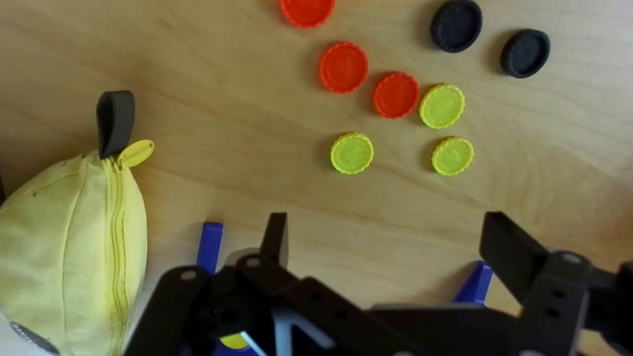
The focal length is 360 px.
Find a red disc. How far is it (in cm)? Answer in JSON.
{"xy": [343, 66], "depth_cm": 23.1}
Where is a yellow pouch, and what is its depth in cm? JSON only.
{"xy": [73, 219], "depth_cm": 21.8}
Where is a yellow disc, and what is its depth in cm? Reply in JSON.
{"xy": [442, 105], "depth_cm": 25.7}
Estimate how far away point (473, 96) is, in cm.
26.2
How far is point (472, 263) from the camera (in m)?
0.36
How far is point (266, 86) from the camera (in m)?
0.24
